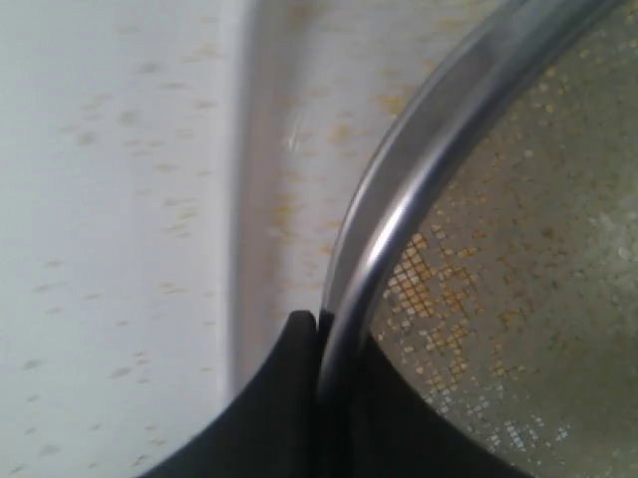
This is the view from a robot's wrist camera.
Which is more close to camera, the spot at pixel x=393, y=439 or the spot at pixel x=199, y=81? The spot at pixel x=393, y=439
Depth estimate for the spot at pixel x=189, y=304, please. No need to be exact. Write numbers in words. Seventeen centimetres
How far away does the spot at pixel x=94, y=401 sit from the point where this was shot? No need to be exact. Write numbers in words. Seventeen centimetres
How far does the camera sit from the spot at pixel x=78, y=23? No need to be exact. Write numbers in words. Thirteen centimetres
